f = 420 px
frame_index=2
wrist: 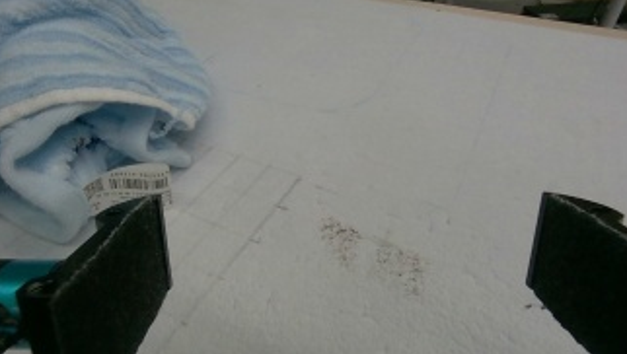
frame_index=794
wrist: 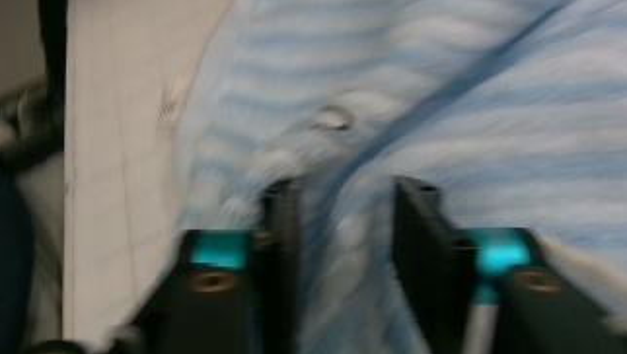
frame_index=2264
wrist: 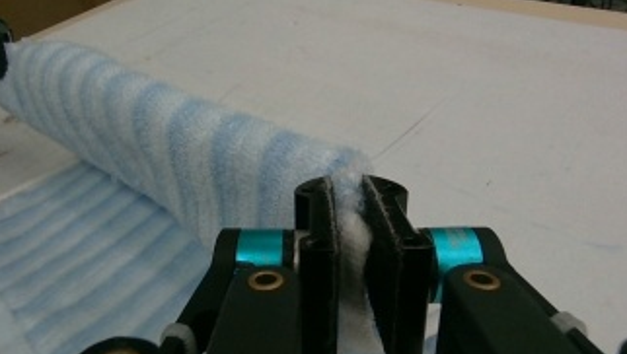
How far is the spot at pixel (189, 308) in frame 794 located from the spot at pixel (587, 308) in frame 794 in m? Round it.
0.06
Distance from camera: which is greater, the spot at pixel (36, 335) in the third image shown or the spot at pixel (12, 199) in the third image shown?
spot at pixel (12, 199) in the third image shown
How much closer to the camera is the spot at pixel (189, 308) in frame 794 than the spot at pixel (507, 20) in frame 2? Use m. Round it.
0.31
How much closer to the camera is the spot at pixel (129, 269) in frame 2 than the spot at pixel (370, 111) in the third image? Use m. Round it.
0.21
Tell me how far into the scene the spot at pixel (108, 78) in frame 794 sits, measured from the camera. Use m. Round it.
0.23
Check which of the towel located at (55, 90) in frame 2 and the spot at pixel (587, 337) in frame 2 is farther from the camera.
towel located at (55, 90) in frame 2
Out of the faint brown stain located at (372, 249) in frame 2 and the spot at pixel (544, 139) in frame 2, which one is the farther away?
spot at pixel (544, 139) in frame 2
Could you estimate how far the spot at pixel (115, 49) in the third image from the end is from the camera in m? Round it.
0.22
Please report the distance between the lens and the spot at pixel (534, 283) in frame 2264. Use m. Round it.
0.17
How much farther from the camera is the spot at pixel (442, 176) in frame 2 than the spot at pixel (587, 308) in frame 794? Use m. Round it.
0.16
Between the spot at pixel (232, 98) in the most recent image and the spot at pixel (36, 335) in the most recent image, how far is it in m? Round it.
0.20
